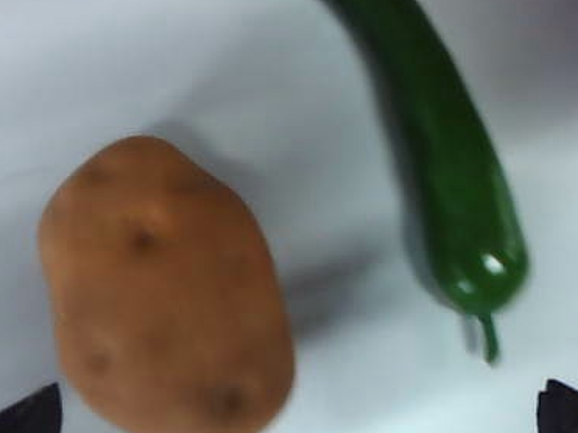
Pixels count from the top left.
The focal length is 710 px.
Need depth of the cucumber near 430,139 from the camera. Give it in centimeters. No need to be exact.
About 22 cm from the camera.

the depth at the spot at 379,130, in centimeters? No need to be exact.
Close to 25 cm.

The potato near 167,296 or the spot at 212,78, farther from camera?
My answer is the spot at 212,78.

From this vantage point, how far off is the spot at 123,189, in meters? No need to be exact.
0.18 m, roughly.

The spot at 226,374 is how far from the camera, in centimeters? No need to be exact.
It's roughly 17 cm from the lens.

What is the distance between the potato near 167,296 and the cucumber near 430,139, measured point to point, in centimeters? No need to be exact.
It comes to 10 cm.

